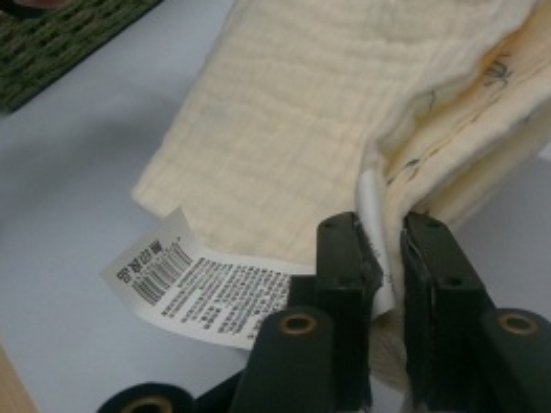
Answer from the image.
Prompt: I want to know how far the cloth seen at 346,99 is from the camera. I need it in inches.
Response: 6.2

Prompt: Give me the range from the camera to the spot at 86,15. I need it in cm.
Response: 37.8

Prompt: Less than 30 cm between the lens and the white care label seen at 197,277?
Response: yes

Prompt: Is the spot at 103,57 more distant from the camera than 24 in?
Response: no

